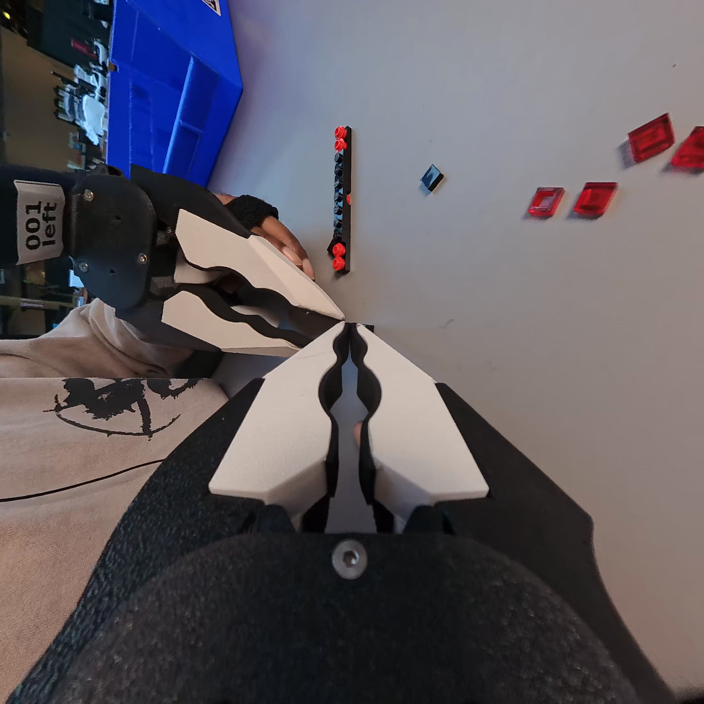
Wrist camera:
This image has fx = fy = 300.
Query: At what distance from the camera does the blue bin at column 171, row 87 appear? Answer in a sentence.
Result: The blue bin at column 171, row 87 lies at roughly 502 mm from the camera.
Query: I'm trying to tell which is farther from the camera, the spot at pixel column 114, row 150 or the small square tile at column 431, row 178. Answer in a sentence.
Result: For the spot at pixel column 114, row 150 versus the small square tile at column 431, row 178, the deeper object is the spot at pixel column 114, row 150.
Query: What is the depth value of the spot at pixel column 288, row 96? Answer in a sentence.
Result: Along the camera's viewing axis, the spot at pixel column 288, row 96 is 241 mm out.
